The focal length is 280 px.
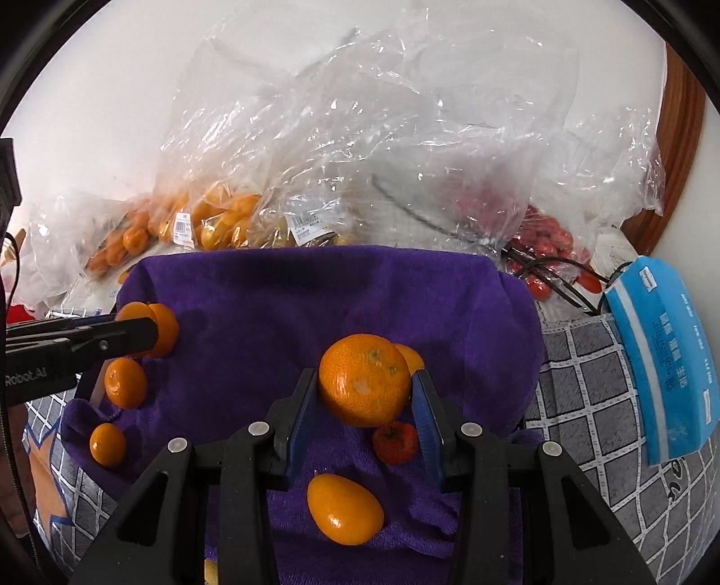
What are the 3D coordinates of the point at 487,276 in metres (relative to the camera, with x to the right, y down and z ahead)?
(0.082, -0.020, 0.173)

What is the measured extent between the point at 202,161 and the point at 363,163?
7.21 inches

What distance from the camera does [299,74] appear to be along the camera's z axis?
0.609 feet

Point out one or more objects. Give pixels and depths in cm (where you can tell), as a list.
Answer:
- blue tissue pack (665, 359)
- kumquat (344, 508): 10.1 cm
- small red fruit (394, 442): 12.6 cm
- larger mandarin (364, 380): 10.4 cm
- grey checked cloth (584, 395): 14.1 cm
- towel (314, 306): 19.7 cm

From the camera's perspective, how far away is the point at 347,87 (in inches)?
6.01

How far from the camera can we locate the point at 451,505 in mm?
113

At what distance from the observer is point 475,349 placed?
0.526ft

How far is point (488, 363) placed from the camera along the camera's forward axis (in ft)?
0.489

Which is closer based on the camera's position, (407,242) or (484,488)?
(484,488)

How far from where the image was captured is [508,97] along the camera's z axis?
0.331ft

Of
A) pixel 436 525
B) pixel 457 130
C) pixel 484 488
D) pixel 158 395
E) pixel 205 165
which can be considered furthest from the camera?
pixel 205 165

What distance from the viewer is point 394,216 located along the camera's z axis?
0.702 ft

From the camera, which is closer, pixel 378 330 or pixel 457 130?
pixel 457 130

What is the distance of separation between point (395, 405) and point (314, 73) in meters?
0.268

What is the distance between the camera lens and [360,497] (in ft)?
0.347

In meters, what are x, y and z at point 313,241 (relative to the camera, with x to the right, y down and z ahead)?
(-0.042, -0.053, 0.221)

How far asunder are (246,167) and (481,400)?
0.283 m

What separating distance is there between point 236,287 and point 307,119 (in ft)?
0.501
